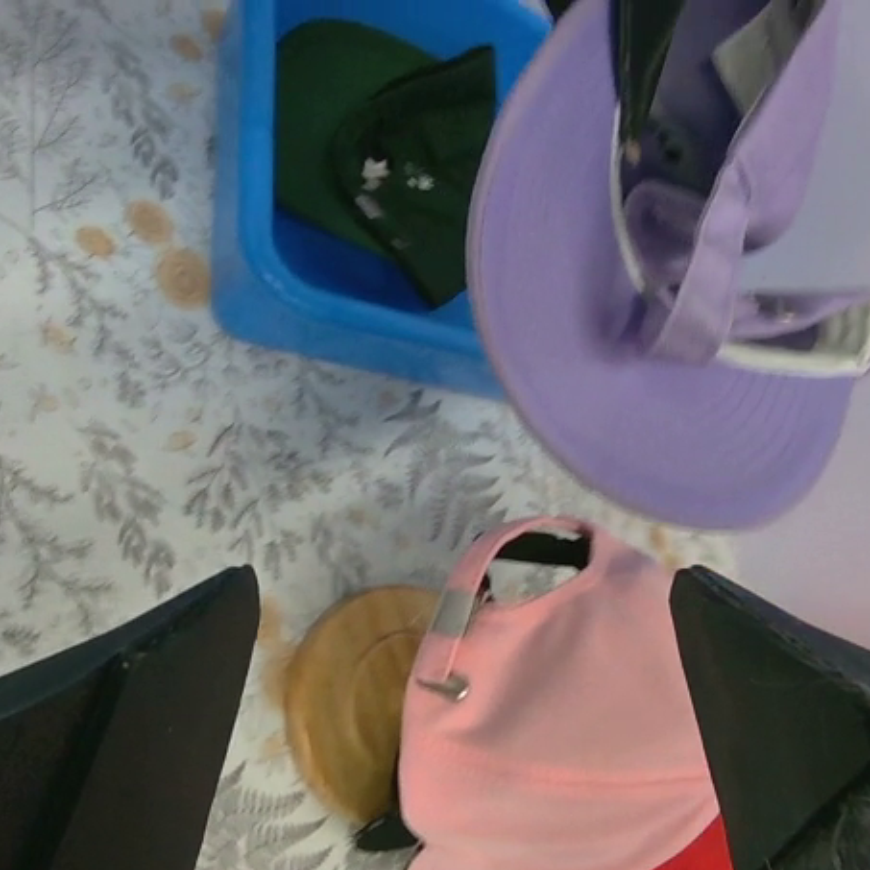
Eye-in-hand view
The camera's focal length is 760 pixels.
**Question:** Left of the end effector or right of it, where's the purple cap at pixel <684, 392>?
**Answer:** right

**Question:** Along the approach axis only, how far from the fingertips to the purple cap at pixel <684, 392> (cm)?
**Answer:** 9.7

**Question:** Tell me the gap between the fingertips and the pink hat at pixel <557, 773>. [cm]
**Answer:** 19.7

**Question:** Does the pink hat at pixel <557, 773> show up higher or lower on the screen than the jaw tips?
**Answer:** lower

